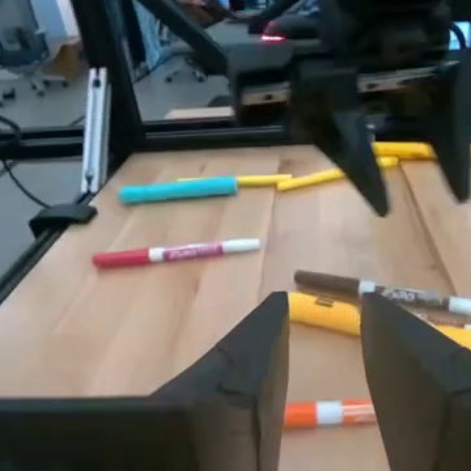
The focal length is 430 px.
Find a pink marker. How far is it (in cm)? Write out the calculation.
Location: (194, 250)
Endpoints: (93, 261), (260, 244)
Size in pixels = √((260 − 93)² + (261 − 244)²) = 168 px
True size ≈ 13.4 cm
Distance from the camera = focal length × true size / size in pixels = 430 × 13.4 / 168 = 34.3 cm
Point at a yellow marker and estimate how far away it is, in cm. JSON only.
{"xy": [315, 181], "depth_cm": 44.1}
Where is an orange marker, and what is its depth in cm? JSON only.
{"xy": [310, 414], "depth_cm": 21.5}
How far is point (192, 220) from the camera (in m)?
0.40
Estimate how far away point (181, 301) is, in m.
0.30
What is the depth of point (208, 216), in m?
0.40
